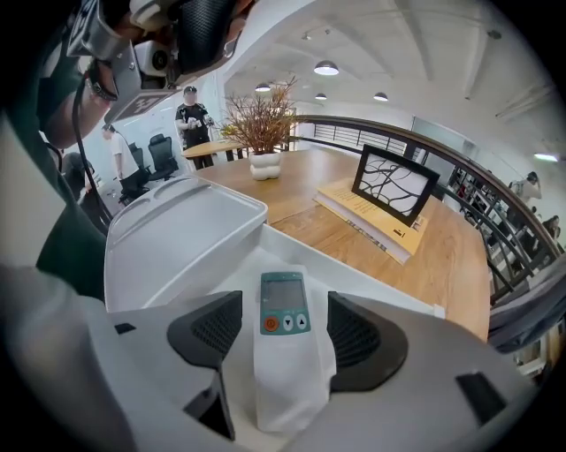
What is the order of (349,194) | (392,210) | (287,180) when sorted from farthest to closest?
(287,180), (349,194), (392,210)

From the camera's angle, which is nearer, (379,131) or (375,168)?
(375,168)

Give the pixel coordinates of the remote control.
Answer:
(284, 315)

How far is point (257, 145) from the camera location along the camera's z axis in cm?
33.0

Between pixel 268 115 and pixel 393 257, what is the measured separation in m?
0.417

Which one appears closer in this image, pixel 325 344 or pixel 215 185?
pixel 325 344

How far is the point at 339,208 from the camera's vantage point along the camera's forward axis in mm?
268

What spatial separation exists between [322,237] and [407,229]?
0.165 metres

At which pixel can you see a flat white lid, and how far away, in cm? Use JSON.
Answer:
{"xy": [181, 231], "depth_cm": 12.9}

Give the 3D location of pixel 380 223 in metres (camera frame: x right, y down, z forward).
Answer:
(0.172, -0.006, 0.209)

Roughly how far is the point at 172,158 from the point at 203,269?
8.909ft

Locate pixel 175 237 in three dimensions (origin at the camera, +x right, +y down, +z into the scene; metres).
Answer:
(-0.122, 0.011, 0.123)

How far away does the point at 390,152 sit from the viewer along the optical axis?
184mm

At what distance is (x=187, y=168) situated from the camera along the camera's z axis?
6.962ft

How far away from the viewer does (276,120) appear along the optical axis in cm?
29.2

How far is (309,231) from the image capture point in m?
0.238

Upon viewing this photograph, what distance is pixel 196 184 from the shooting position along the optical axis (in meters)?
0.204

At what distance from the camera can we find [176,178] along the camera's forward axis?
0.762ft

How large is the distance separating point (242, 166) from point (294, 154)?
300mm
